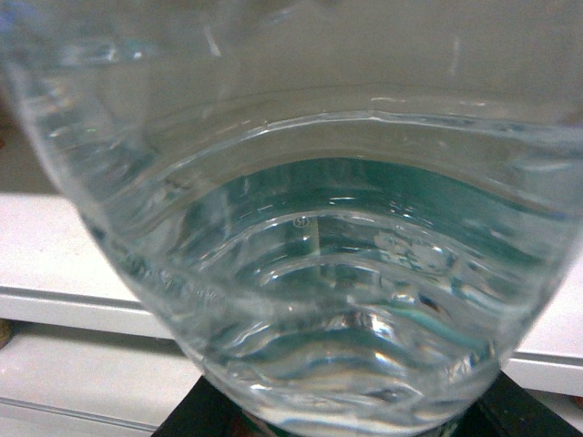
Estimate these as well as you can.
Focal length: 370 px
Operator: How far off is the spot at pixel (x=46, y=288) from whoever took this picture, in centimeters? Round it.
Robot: 33 cm
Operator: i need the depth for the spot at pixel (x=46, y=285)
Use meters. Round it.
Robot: 0.33 m
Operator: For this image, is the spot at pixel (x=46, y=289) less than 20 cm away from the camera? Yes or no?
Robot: No
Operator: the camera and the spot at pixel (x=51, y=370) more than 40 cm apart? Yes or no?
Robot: Yes
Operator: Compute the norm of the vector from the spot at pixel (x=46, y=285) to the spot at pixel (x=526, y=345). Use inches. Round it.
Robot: 15 in
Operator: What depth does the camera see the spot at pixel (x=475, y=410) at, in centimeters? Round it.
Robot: 6 cm
